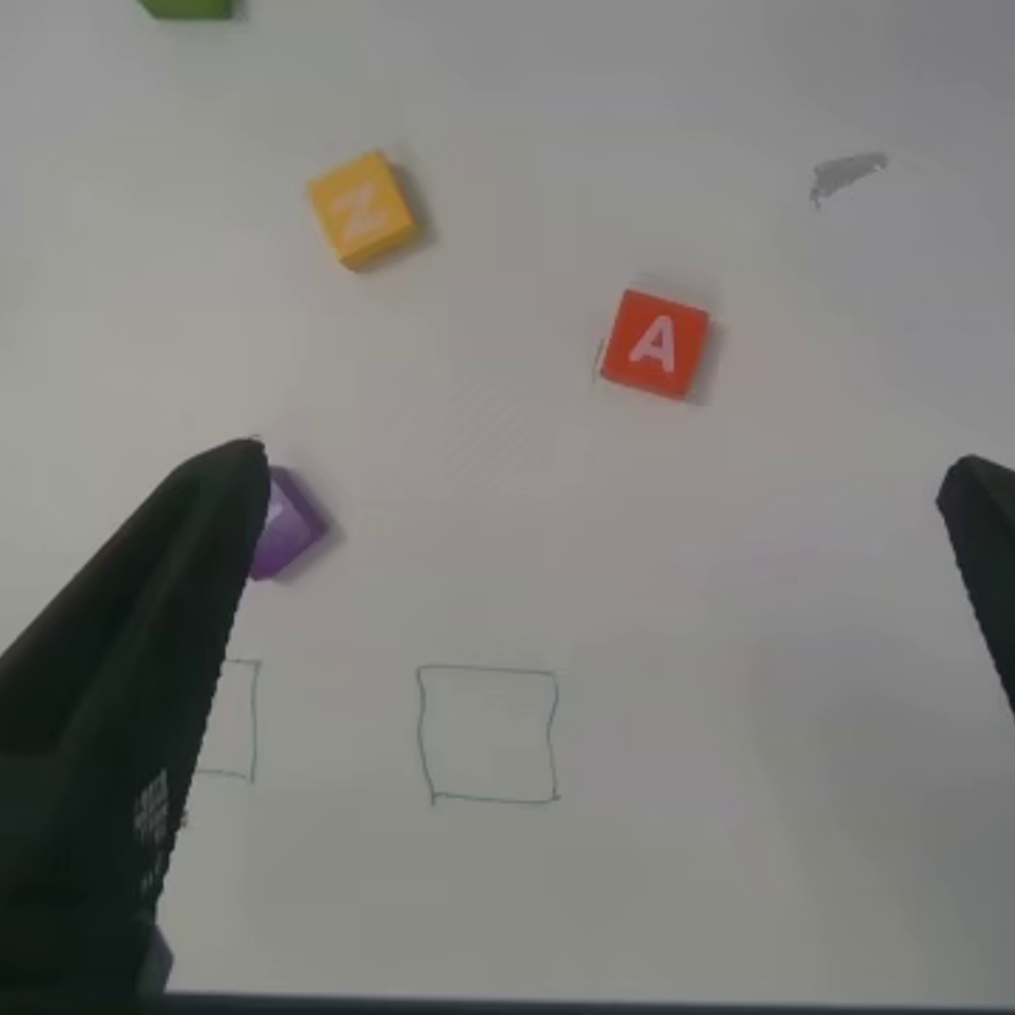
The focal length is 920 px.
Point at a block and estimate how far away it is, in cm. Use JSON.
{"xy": [359, 201], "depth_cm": 31.5}
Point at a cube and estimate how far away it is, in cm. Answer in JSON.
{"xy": [661, 328], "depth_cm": 30.8}
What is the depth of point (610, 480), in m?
0.326
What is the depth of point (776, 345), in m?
0.321
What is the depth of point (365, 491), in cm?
33.2
